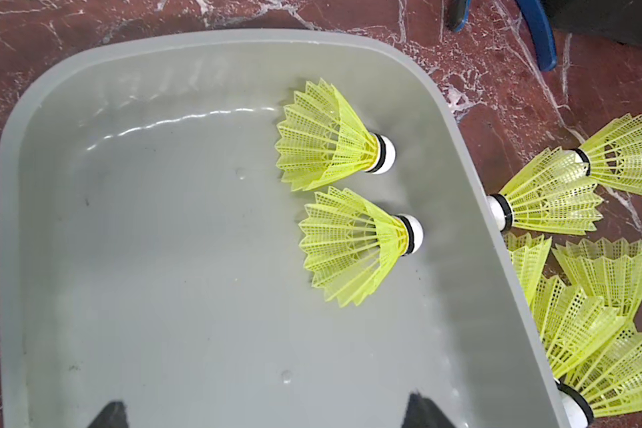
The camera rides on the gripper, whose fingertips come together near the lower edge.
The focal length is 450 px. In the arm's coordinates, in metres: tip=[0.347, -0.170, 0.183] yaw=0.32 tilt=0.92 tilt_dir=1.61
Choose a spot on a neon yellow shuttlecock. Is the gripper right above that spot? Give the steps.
Neon yellow shuttlecock: at (546, 200)
Where the gripper would land: (161, 388)
Error right in the picture ≈ 0.253 m
Error up in the picture ≈ 0.112 m
Picture right, in the arm's axes = (cos(yaw), sin(yaw)) = (cos(0.32), sin(0.32)) = (0.949, 0.315)
Picture up, in the arm's axes = (-sin(yaw), cos(yaw)) = (-0.315, 0.949)
Move = error right × picture right + error up × picture up = 0.253 × (0.949, 0.315) + 0.112 × (-0.315, 0.949) = (0.205, 0.186) m
Target = tip + move = (0.347, -0.170) + (0.205, 0.186) = (0.552, 0.016) m
Length of the move = √(0.205² + 0.186²) = 0.277 m
Lined up (within 0.02 m)? 0.277 ≥ 0.02, so no
